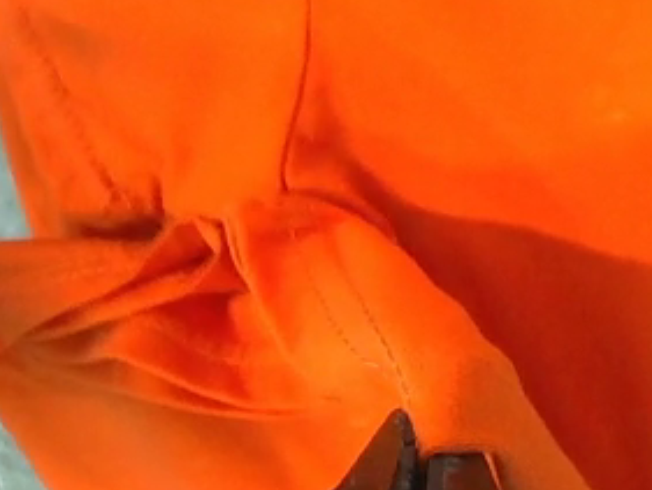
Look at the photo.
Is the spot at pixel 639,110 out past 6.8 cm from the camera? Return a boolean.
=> true
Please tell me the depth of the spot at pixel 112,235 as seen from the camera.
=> about 26.1 cm
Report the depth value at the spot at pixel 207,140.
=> about 22.6 cm
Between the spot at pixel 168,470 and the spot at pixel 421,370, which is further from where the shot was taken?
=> the spot at pixel 168,470
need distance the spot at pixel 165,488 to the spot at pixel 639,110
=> about 17.2 cm
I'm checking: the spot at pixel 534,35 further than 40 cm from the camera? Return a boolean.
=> false
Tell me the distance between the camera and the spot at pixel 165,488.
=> about 26.4 cm
